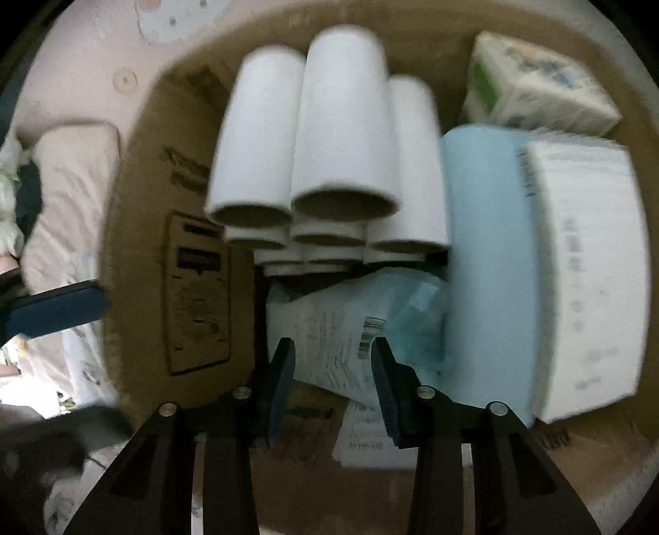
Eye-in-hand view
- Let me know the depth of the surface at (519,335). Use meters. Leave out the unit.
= 0.091
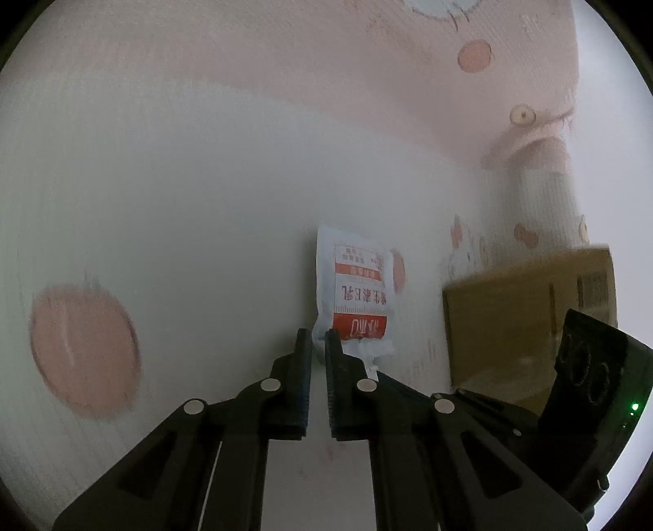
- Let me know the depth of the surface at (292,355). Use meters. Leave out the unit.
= 0.099
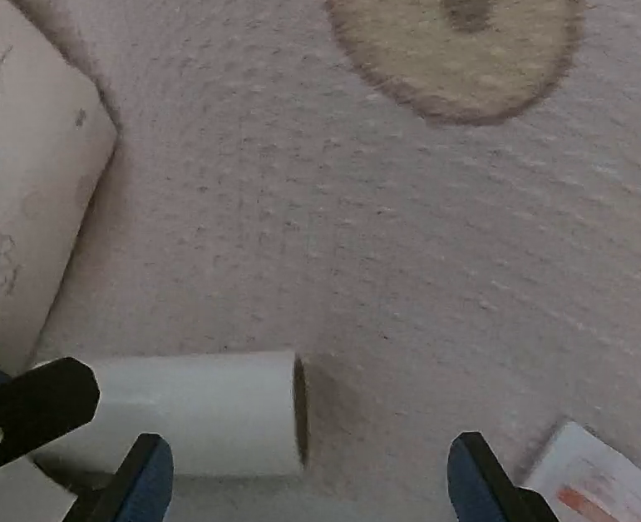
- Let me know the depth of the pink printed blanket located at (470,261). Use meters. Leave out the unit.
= 0.179
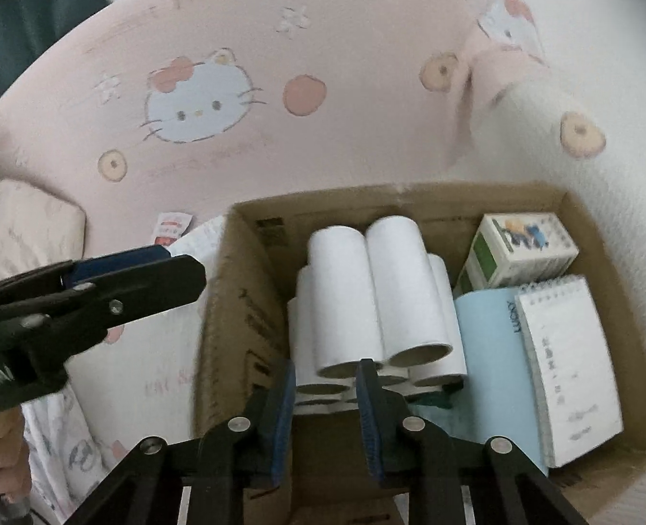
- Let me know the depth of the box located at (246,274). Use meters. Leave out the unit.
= 0.217
